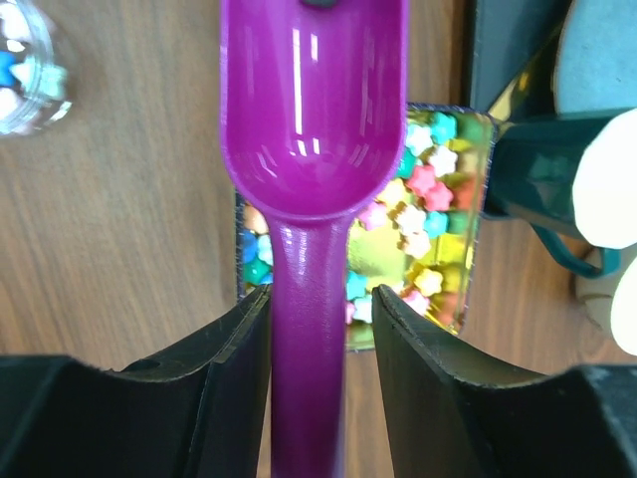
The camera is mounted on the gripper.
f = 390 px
[request] How far back from the lens is the surface at [537, 30] in m?
[reply] 0.310m
[request] Determine the distance from the surface at [517, 109] to the surface at [564, 297]. (in m)
[reply] 0.207m
[request] Compared with the surface at [200, 38], is the surface at [564, 297] farther from the camera? Answer yes or no.
[reply] yes
[request] camera to the surface at [239, 296] distance pls
(in m)
[reply] 0.256m
[request] How far does the surface at [118, 114] lie from the point of view of this shot in m?
[reply] 0.245m
[request] does the camera sit more than 0.5m from the surface at [129, 250]
Answer yes or no.
[reply] no
[request] How far away does the surface at [517, 109] sit from the point where this was shot in m?
[reply] 0.322m
[request] Calculate the distance from the surface at [239, 296] to the surface at [129, 250]. (in m)
[reply] 0.086m
